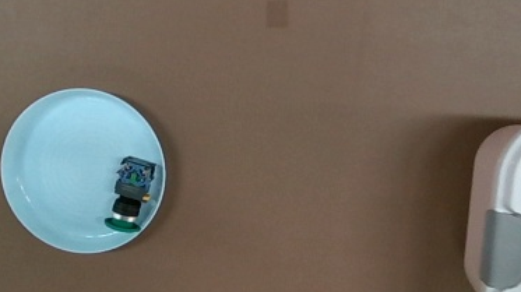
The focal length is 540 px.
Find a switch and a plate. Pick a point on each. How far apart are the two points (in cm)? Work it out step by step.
Switch: pixel (130, 192), depth ≈ 58.4 cm
Plate: pixel (53, 182), depth ≈ 61.5 cm
Difference in the image plane ≈ 9.6 cm
Depth difference = 61.5 − 58.4 = 3.1 cm
Straight-line distance = √(difference in the image plane² + depth difference²) = √(9.6² + 3.1²) = 10.1 cm
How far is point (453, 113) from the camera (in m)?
0.592
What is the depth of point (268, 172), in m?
0.607
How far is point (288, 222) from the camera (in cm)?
61.2
